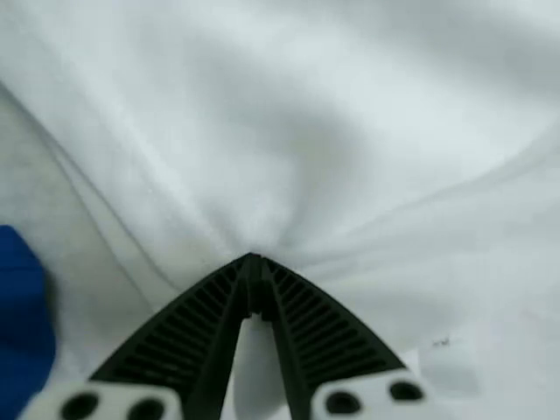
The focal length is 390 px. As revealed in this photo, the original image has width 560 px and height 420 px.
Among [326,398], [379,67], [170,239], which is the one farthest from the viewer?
[170,239]

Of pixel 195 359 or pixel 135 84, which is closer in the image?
pixel 195 359

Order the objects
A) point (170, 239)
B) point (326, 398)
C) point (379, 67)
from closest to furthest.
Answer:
point (326, 398) → point (379, 67) → point (170, 239)

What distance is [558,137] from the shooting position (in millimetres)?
105

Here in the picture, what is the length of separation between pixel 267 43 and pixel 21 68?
7.4 centimetres

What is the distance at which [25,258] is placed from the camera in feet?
0.365

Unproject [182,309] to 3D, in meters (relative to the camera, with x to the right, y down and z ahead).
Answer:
(-0.027, 0.027, 0.110)

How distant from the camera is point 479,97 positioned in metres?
0.109

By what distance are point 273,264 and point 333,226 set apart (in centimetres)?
2.4

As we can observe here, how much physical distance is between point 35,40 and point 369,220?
0.117 m

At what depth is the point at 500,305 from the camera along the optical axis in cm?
12.1

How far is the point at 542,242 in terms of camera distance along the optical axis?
0.365 ft

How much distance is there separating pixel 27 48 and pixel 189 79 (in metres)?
0.048

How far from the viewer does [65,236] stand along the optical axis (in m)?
0.120

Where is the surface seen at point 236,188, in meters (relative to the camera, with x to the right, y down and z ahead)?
(-0.014, -0.007, 0.129)

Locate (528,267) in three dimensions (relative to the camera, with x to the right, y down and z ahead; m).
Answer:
(0.071, 0.016, 0.114)

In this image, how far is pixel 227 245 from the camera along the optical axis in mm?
133

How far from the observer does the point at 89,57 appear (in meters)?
0.120

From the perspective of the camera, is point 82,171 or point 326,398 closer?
point 326,398

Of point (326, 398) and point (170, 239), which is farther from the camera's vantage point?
point (170, 239)

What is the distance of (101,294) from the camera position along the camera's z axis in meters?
0.125

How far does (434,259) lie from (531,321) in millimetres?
36

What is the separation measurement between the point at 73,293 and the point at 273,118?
8.5 centimetres
